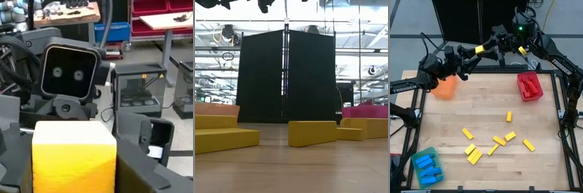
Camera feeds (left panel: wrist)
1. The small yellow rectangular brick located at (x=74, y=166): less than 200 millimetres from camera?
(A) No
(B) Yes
B
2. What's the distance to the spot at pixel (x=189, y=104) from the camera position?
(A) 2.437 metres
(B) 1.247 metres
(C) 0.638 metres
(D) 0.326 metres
A
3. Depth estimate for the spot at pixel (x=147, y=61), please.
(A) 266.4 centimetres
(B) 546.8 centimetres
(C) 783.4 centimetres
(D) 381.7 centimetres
D
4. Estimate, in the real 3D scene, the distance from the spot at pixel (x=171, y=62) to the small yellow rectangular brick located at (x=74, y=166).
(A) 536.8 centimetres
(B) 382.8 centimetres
B
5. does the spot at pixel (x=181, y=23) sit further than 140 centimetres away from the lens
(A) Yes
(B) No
A
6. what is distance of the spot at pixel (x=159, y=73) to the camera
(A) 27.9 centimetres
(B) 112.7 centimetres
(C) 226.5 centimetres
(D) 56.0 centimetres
C
